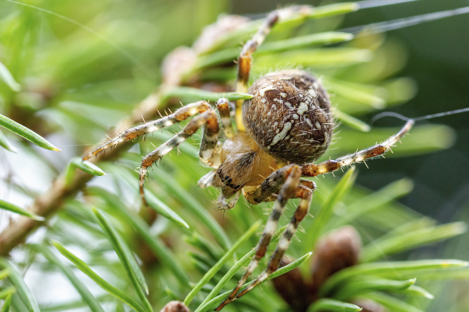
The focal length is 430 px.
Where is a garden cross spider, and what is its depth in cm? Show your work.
Location: (261, 144)
Opposite edges: (144, 200), (324, 90)
Span in the image = √((324 − 144)² + (200 − 90)²) = 211 px
Actual span ≈ 1.9 cm
Depth = focal length × actual span / span in the image = 430 × 1.9 / 211 = 3.9 cm
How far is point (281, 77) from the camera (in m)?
0.039
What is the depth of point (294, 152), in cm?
3.9
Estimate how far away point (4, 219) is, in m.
0.033
